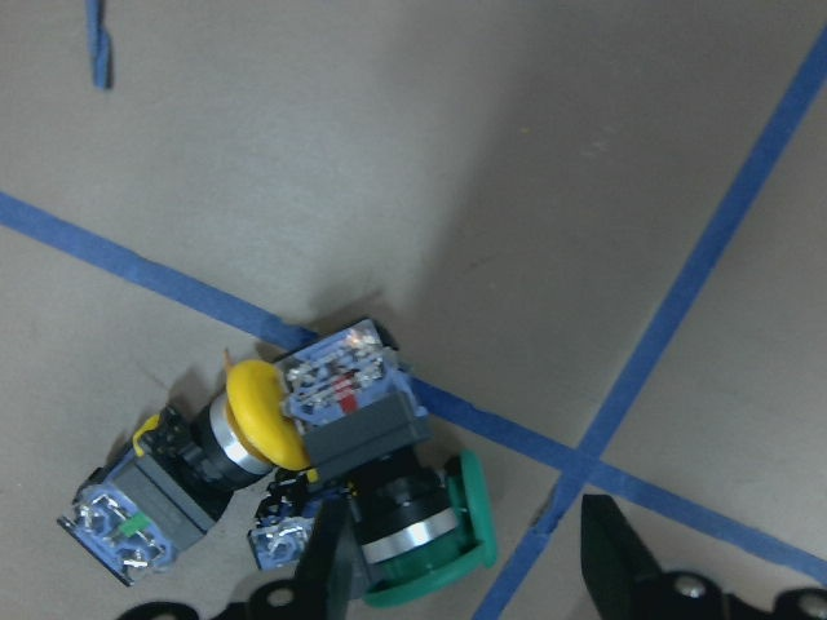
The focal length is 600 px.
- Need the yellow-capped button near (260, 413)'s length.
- 3.3cm.
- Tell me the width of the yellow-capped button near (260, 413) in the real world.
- 1.5cm.
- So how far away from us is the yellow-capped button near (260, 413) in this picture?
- 17.6cm.
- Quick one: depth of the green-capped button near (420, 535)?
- 17.0cm.
